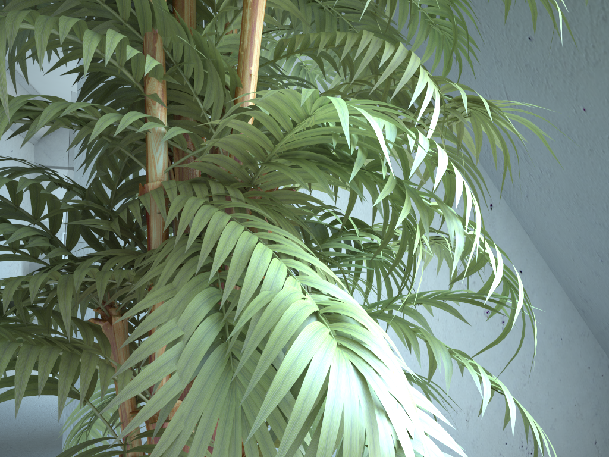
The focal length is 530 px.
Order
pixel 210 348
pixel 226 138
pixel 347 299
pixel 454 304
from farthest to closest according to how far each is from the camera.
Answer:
pixel 454 304 → pixel 226 138 → pixel 347 299 → pixel 210 348

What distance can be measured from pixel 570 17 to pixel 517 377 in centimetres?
121

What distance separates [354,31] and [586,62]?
2.47 ft

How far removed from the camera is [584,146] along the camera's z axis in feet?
4.59

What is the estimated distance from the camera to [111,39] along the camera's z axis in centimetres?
48

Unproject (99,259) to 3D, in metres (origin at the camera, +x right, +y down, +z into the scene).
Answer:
(-0.22, 0.03, 0.58)

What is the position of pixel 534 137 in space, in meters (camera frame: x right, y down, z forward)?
(0.67, -0.27, 1.54)

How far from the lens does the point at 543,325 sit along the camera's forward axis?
1885 millimetres

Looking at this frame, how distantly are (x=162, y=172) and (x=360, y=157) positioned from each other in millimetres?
220

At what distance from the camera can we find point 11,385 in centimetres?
60

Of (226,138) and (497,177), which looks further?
(497,177)

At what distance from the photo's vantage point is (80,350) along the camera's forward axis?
525mm

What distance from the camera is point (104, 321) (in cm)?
63

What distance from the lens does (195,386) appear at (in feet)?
1.14

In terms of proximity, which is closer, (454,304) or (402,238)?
(402,238)

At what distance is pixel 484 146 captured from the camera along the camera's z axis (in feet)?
5.84

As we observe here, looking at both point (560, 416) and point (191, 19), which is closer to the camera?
point (191, 19)

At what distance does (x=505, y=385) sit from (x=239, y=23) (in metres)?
1.64

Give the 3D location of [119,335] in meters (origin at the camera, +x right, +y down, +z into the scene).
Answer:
(-0.23, 0.13, 0.64)

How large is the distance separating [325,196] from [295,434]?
59.0 inches

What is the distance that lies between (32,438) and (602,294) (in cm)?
183

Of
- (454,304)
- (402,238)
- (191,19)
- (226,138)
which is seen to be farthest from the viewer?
(454,304)

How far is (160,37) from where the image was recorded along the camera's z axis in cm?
57
